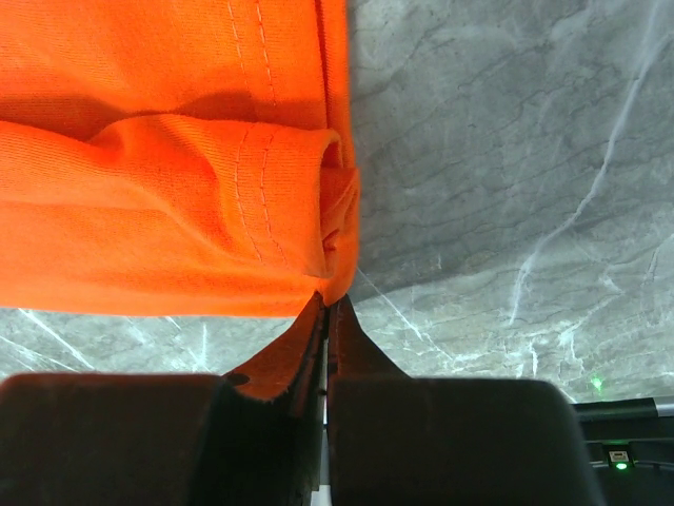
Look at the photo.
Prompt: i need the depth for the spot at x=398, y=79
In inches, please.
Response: Approximately 3.5 in.

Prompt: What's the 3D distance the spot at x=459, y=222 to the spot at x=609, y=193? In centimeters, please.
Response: Approximately 3.7 cm.

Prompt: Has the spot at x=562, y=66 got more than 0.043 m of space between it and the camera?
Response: Yes.

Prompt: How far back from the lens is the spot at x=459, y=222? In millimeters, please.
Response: Approximately 117 mm.

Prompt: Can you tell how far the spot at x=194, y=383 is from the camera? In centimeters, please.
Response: Approximately 3.4 cm.

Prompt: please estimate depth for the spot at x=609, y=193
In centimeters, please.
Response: Approximately 10.3 cm.

